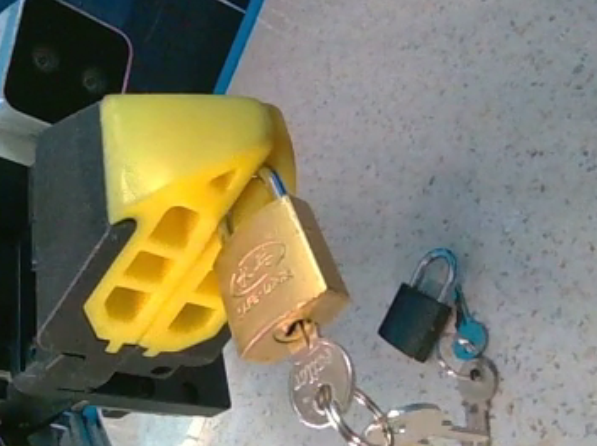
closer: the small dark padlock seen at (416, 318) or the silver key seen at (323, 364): The silver key.
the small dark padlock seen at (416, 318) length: 5 cm.
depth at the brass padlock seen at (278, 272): 12 cm.
